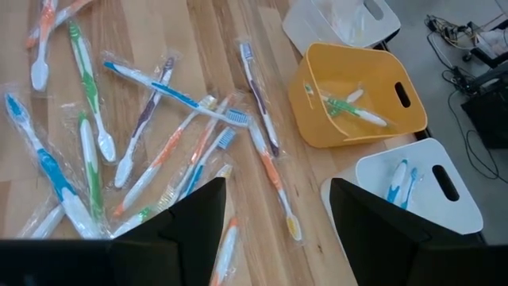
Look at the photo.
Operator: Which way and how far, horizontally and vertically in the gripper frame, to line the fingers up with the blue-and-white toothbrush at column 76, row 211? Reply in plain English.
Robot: It's 0.169 m to the left and 0.081 m down.
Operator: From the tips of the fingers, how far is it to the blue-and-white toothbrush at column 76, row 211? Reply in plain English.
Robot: About 0.210 m straight-line.
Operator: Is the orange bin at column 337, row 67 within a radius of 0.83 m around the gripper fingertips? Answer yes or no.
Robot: yes
